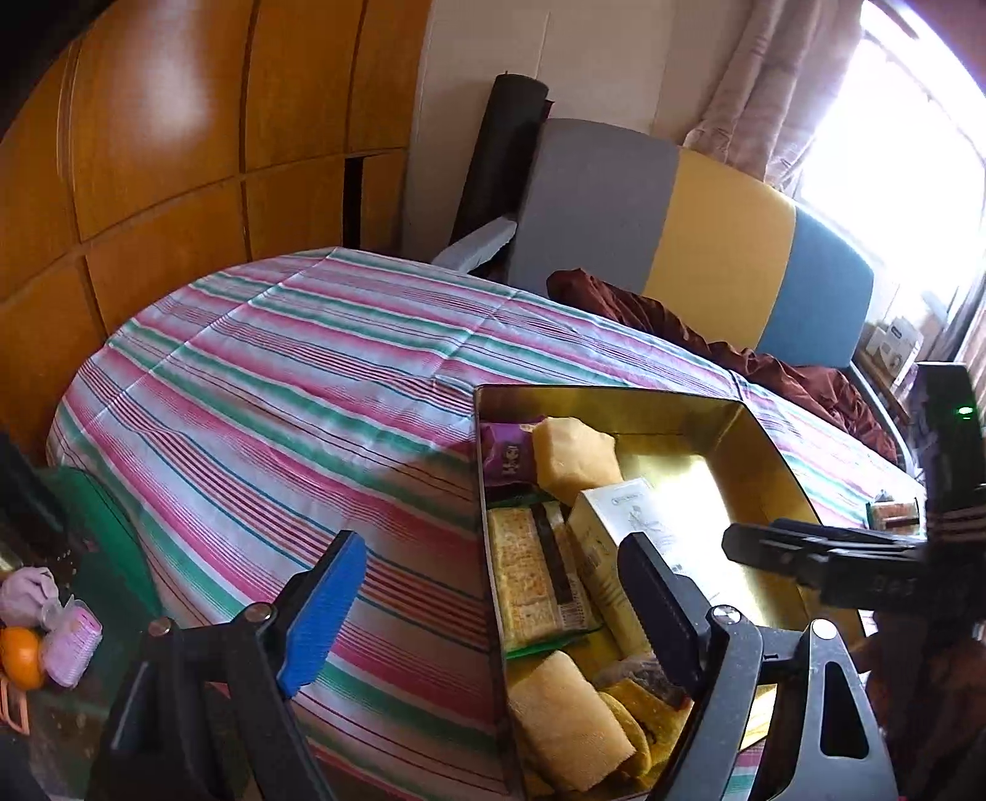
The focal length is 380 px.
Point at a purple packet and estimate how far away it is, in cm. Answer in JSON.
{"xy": [508, 451], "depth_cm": 25.8}
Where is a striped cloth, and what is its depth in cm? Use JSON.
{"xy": [285, 402], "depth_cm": 30.4}
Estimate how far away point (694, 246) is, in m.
0.79
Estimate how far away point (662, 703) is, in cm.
12.7
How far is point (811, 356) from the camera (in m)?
0.80
